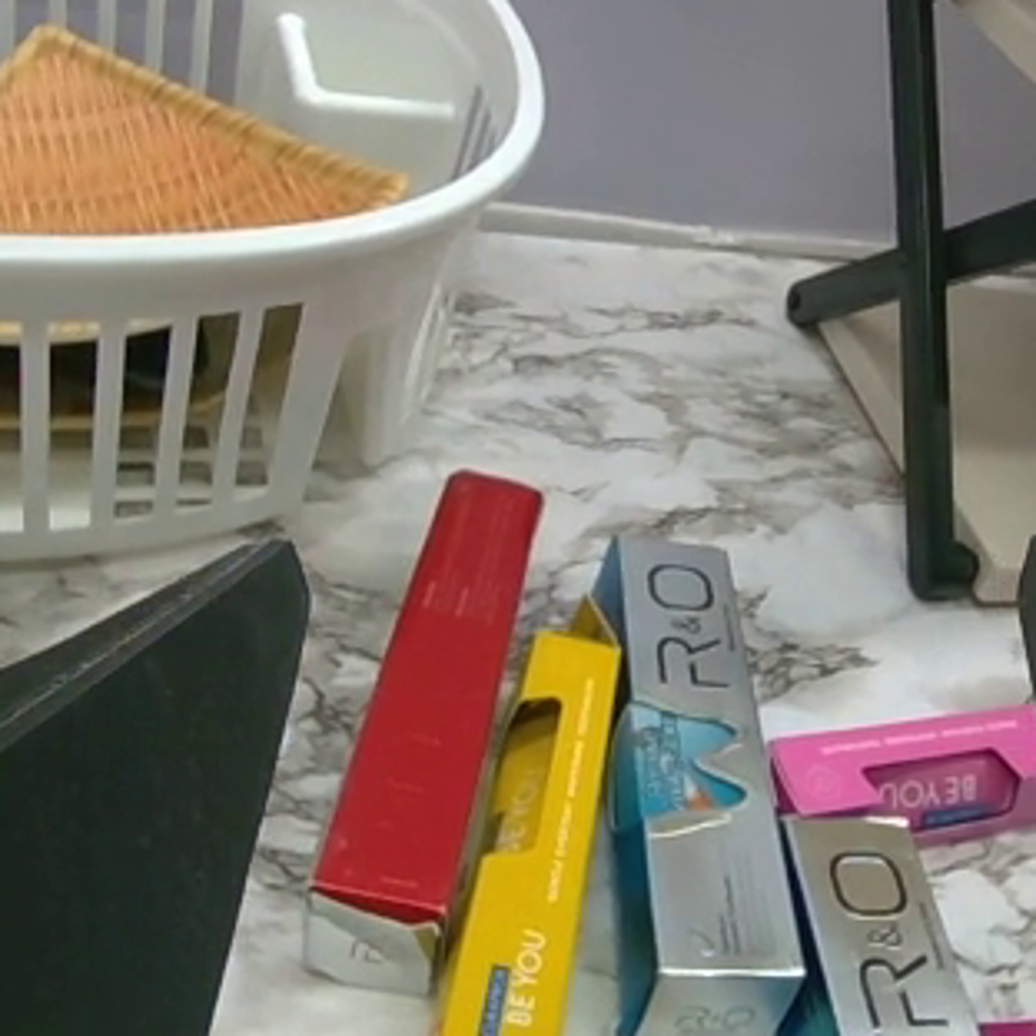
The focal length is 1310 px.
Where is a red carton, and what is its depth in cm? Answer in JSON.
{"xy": [386, 884], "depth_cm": 37.4}
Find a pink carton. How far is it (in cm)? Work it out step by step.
Pixel: (971, 775)
Opposite edges: (907, 721), (923, 843)
Apparent span = sqrt((923 - 907)**2 + (843 - 721)**2) = 123 px
Actual span ~ 4.7 cm
Depth = focal length * actual span / apparent span = 1310 * 4.7 / 123 = 50.1 cm
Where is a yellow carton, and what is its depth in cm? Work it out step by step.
Pixel: (506, 984)
Opposite edges: (474, 870), (581, 896)
Apparent span = sqrt((581 - 474)**2 + (896 - 870)**2) = 110 px
Actual span ~ 3.3 cm
Depth = focal length * actual span / apparent span = 1310 * 3.3 / 110 = 39.3 cm
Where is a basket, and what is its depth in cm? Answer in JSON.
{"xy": [24, 400], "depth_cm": 41.0}
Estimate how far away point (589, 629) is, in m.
0.502
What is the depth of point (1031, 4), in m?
0.611
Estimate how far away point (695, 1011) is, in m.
0.395
